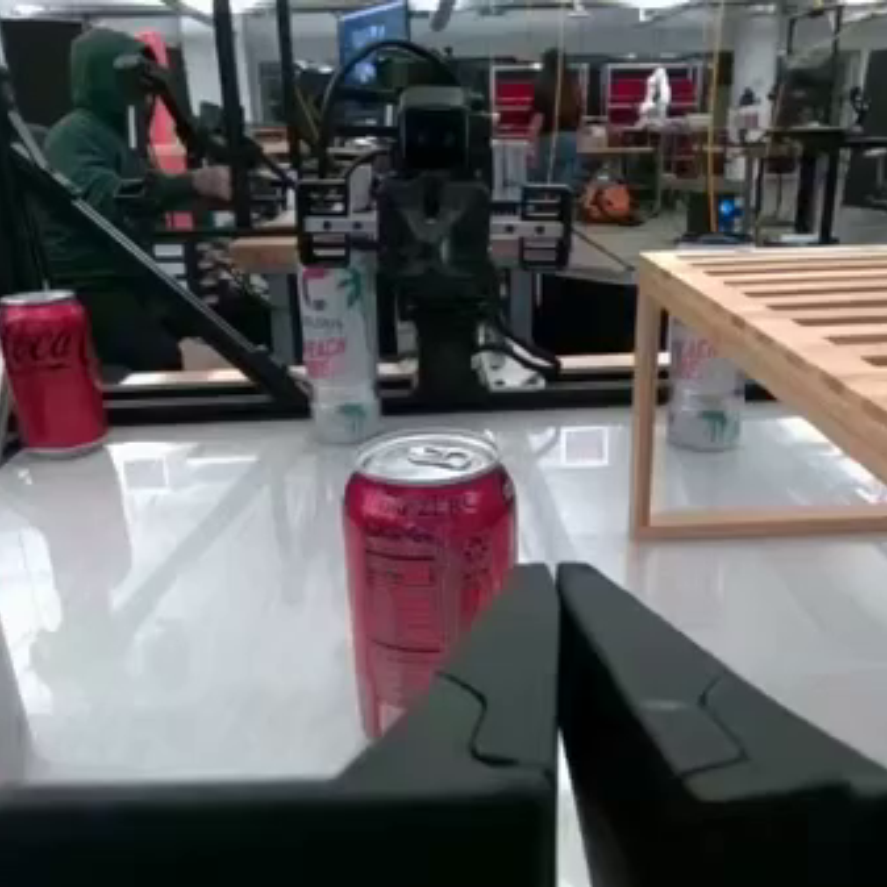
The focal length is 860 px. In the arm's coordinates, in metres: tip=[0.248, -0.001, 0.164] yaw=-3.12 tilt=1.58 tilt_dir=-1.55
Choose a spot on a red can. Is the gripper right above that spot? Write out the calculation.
Red can: at (427, 569)
Where the gripper would land: below the picture
Gap right in the picture ≈ -0.025 m
Gap up in the picture ≈ 0.142 m
Picture right, in the arm's axes = (cos(yaw), sin(yaw)) = (cos(-3.12), sin(-3.12)) = (-1.000, -0.022)
Picture up, in the arm's axes = (-sin(yaw), cos(yaw)) = (0.022, -1.000)
Move = gap right * picture right + gap up * picture up = -0.025 * (-1.000, -0.022) + 0.142 * (0.022, -1.000) = (0.028, -0.141) m
Target = tip + move = (0.248, -0.001) + (0.028, -0.141) = (0.276, -0.142) m
Length of the move = sqrt(0.028^2 + (-0.141)^2) = 0.144 m
Lined up (within 0.02 m)? 0.144 >= 0.02, so no
